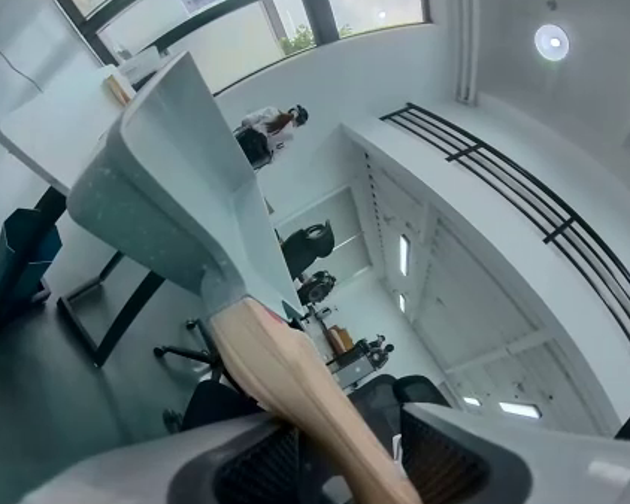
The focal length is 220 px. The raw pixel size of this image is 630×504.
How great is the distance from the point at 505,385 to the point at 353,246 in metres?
4.225

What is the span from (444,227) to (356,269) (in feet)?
9.276

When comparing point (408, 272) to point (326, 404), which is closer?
point (326, 404)

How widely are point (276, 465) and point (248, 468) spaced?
0.026m

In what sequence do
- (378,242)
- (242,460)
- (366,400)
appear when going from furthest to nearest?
(378,242), (366,400), (242,460)

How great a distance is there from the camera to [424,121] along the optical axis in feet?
10.450

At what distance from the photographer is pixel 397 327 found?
4758 mm

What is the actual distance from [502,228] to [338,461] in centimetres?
240.2

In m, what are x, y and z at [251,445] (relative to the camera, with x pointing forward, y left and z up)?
(0.060, 0.024, -0.065)

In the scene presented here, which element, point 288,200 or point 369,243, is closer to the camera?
point 288,200

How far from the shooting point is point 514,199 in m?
1.953

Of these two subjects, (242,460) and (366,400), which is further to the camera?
(366,400)

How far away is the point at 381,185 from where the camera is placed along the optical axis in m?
3.914

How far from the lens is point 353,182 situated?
14.095ft

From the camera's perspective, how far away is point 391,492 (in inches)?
2.33

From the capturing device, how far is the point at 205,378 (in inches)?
47.49

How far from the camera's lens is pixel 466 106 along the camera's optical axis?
3254mm

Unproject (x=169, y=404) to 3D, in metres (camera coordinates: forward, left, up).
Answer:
(0.834, 0.717, -0.687)

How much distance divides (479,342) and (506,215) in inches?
86.25

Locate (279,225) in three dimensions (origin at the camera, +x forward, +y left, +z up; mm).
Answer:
(4366, 672, 505)

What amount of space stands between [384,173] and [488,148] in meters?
1.638

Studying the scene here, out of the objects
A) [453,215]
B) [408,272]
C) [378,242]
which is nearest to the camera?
[453,215]

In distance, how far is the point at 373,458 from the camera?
0.070 metres
